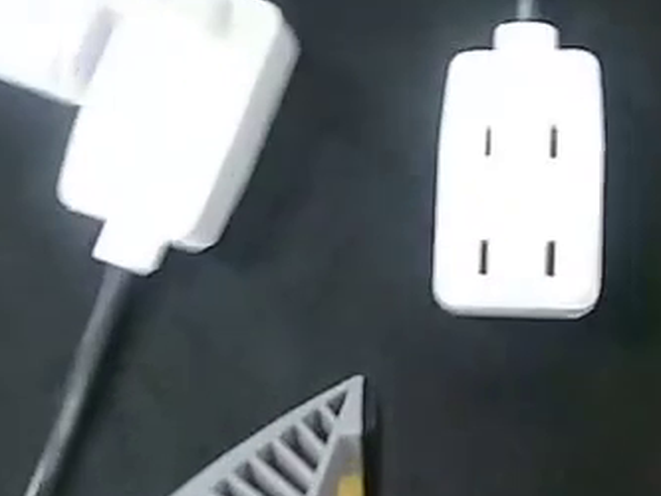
Input: If the white adapter block @ x=173, y=120 were packed so it is in the same image column as the white outlet socket, would that mean pushing it right?
Output: yes
Input: In a horizontally flipped copy of this photo, which side would the white adapter block @ x=173, y=120 be on compared with the white outlet socket, right or left?
Output: right
